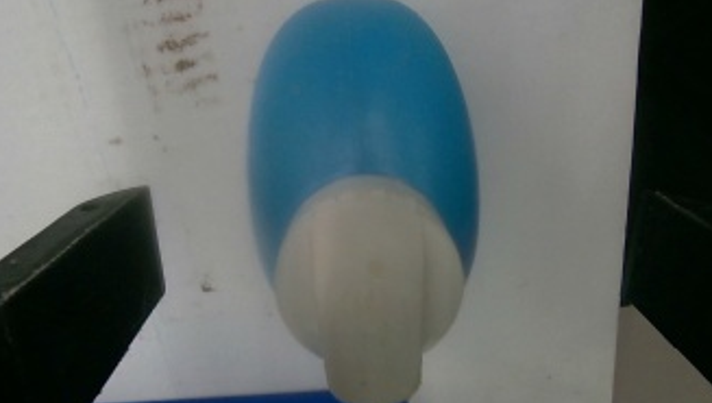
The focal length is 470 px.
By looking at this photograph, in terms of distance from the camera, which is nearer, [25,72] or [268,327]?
[25,72]

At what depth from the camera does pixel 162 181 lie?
0.270 m

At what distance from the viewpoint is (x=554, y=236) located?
28.5 cm

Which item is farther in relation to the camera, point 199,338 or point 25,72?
point 199,338

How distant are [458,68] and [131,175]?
0.631 ft

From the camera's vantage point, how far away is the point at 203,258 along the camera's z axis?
288mm

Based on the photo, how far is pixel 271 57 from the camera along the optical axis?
22.7 cm

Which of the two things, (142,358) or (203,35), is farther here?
(142,358)

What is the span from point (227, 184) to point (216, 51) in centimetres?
7.4

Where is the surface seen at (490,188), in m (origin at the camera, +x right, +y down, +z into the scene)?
(0.077, -0.008, 0.274)

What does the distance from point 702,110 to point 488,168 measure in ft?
0.527

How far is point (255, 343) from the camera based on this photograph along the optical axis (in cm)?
31.0

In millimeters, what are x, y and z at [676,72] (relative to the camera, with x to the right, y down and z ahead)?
(202, -81, 299)

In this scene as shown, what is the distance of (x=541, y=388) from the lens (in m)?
0.325

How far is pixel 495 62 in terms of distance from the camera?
0.249 m

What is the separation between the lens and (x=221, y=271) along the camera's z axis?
29.1 centimetres

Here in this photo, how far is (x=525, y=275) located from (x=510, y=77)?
0.398ft
